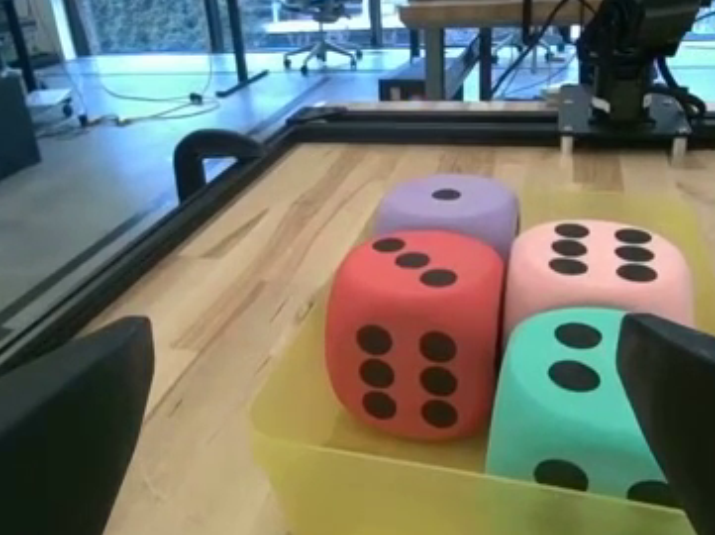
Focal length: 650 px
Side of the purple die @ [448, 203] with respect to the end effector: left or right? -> In the photo, the purple die @ [448, 203] is found to the right of the gripper.
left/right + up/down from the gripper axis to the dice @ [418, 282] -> To center the dice @ [418, 282] on the tool axis, the gripper moves 2.6 cm to the right and 6.7 cm down.
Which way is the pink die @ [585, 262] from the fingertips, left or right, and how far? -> The left/right displacement of the pink die @ [585, 262] relative to the tool tip is 10.4 cm to the right.
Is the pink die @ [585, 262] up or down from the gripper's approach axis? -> To aim directly at the pink die @ [585, 262], the end effector must shift, in its own frame, down.
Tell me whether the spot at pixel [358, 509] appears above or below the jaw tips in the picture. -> The spot at pixel [358, 509] appears below the jaw tips in the picture.
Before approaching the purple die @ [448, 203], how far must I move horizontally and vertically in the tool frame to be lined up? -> In the gripper's frame, pointing the fingers straight at the purple die @ [448, 203] calls for a shift of 5.4 cm to the right and 5.8 cm down.
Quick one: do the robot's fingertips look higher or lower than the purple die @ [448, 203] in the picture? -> The robot's fingertips are lower in the picture.
